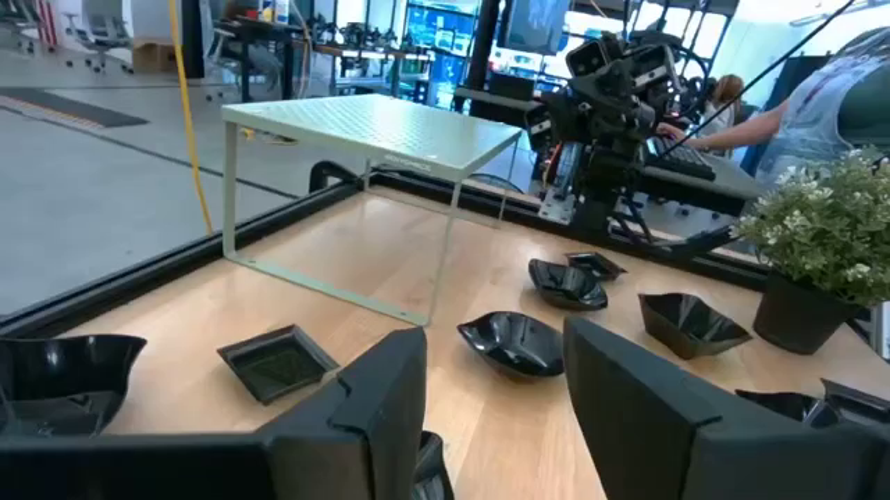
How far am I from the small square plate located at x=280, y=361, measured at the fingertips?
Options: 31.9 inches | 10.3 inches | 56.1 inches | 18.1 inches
10.3 inches
